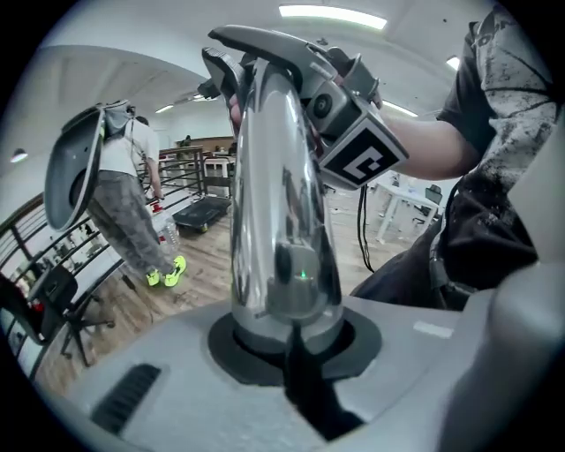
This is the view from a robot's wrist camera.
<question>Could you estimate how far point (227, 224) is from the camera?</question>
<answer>1.72 metres.</answer>
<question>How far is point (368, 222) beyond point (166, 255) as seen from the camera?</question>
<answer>1.03 metres.</answer>
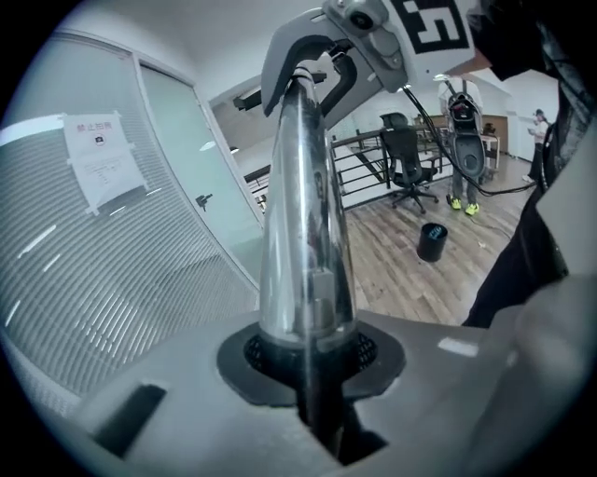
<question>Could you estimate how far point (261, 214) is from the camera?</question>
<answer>1.92 metres.</answer>
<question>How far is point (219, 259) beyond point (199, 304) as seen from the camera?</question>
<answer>0.28 metres.</answer>
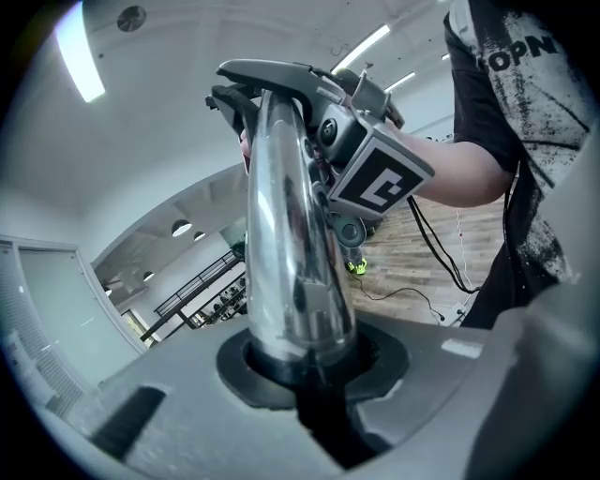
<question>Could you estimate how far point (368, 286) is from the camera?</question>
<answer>1.46 metres.</answer>
